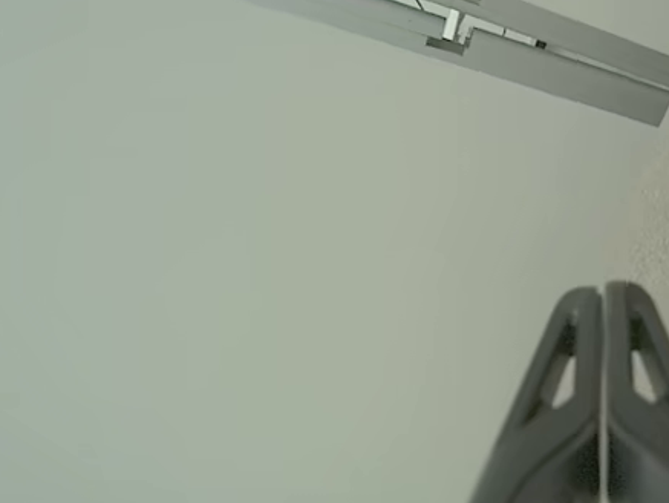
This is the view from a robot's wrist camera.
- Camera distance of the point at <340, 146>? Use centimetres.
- around 80.5 cm
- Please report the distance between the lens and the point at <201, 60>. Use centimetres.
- around 78.2 cm
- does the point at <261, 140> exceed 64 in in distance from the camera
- nope
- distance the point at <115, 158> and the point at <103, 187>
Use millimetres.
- around 41 mm
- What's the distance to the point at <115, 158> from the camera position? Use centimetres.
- around 86.7 cm
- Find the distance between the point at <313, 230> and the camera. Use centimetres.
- around 87.3 cm
